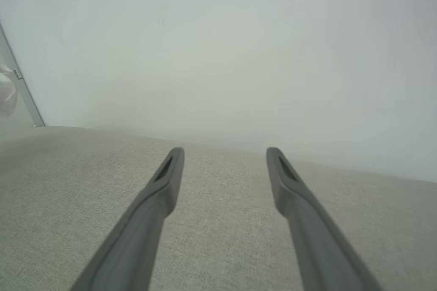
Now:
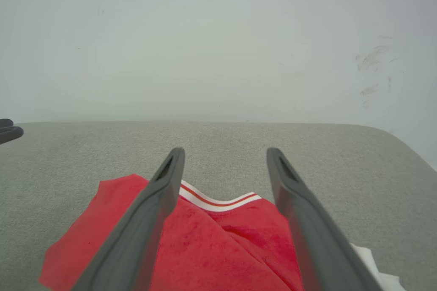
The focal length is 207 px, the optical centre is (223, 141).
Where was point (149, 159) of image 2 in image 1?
[194, 204]
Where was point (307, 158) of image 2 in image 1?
[418, 243]
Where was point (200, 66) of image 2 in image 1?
[261, 87]
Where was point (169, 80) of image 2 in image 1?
[223, 100]
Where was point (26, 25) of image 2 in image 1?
[87, 29]
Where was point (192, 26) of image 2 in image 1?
[259, 42]
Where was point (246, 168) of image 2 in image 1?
hidden
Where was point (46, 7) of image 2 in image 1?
[108, 12]
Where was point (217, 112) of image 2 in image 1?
[272, 141]
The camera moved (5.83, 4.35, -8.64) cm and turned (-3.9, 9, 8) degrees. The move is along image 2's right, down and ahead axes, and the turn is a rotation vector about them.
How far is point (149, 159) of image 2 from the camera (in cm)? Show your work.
Match in image 1: (194, 204)
Lens distortion: small
With the camera's turn undone = (194, 204) rotated by (3.9, -9, -8) degrees = (169, 196)
Shift in y = 196 − 159 = 37 px
Pixels from centre = 196 − 141 = 55 px
Depth = (focal length × move down − pixels from centre × move ahead) ÷ shift = (207 × 4.35 − 55 × (-8.64)) ÷ 37 = (900.45 − (-475.2)) ÷ 37 = 1375.65 ÷ 37 = 37.2 cm
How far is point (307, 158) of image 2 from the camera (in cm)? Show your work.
Match in image 1: (418, 243)
Lens distortion: too large to triangulate
Depth ≈ 36.1 cm
